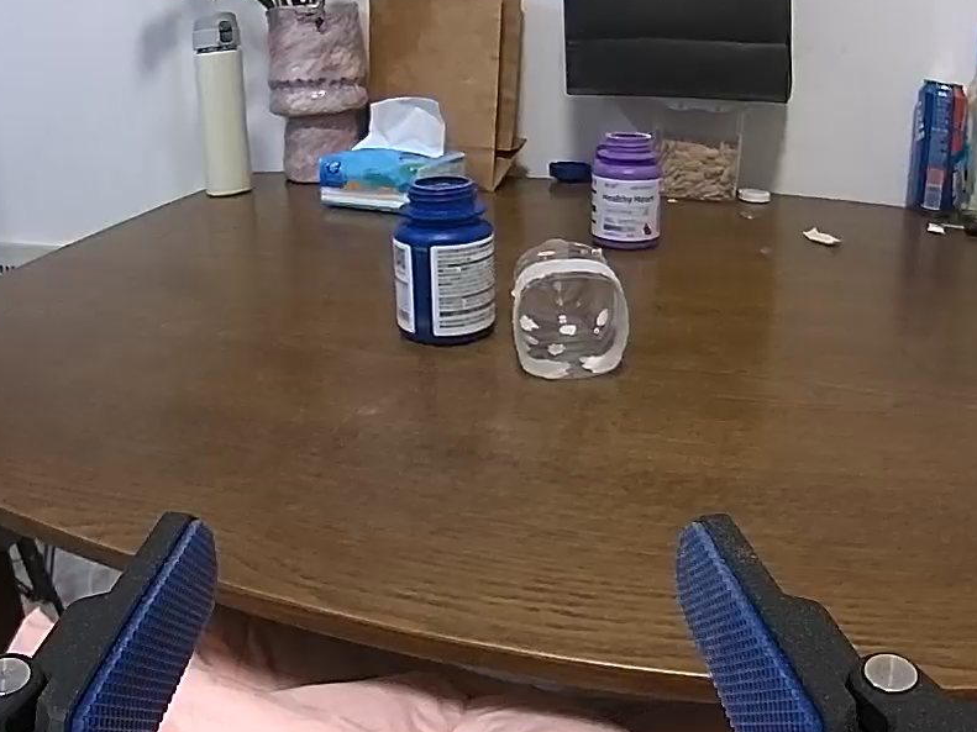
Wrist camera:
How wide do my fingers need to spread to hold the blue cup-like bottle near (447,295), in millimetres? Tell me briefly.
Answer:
Just about 61 mm.
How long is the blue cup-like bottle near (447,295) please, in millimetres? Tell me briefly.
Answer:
Around 103 mm long.
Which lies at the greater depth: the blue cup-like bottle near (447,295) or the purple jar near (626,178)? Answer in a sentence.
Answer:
I think the purple jar.
